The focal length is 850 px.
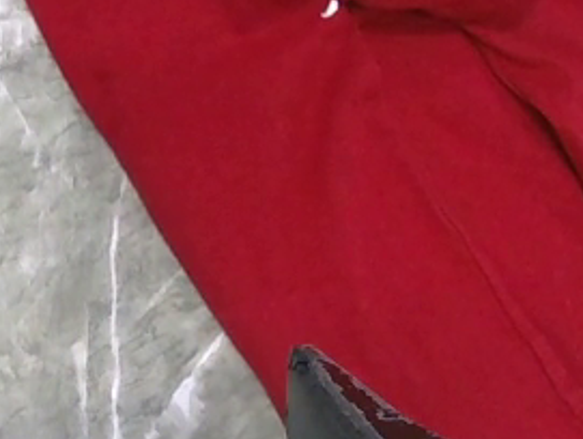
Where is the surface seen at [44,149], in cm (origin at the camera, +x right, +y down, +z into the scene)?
(-9.3, -2.7, 31.0)

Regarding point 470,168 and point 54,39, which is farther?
point 470,168

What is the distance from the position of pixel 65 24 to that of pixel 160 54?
3.8cm

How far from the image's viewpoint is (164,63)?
1.056ft

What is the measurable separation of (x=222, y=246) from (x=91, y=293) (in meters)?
0.053

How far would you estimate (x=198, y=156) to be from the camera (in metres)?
0.322

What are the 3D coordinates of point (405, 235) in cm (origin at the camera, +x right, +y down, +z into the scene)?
(4.5, 0.7, 35.2)

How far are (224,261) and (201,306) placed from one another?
0.020 metres

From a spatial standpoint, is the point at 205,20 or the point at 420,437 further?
the point at 205,20

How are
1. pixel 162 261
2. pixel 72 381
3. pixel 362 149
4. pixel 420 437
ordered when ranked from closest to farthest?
pixel 420 437 → pixel 72 381 → pixel 162 261 → pixel 362 149

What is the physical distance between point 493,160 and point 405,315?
3.14 inches

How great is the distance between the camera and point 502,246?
0.370 metres

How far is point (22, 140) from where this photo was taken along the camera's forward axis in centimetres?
30.7

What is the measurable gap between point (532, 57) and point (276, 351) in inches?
6.83

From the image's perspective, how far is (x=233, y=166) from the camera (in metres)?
0.326

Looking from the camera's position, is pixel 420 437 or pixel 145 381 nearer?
pixel 420 437

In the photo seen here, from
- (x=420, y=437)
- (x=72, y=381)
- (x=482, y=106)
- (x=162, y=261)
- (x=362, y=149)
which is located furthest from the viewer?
(x=482, y=106)

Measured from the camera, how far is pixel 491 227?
0.370 meters

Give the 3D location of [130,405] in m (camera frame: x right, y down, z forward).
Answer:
(-0.060, 0.069, 0.305)

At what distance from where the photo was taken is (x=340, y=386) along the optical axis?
0.406 ft

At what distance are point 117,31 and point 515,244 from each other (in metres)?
0.187

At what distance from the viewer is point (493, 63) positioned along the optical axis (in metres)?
0.381

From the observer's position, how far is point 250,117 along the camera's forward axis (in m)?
0.330
